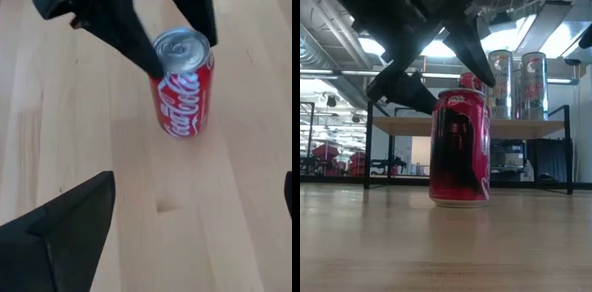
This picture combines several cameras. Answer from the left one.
Q1. Tell me how to nudge the arm so it's aiming right at the red can seen at (183, 82).
A1. Left: 0.5 centimeters / up: 2.1 centimeters.

Q2. How much does the wrist need to advance for the fingertips to be even with the red can seen at (183, 82)?
A2. Approximately 14.5 centimeters.

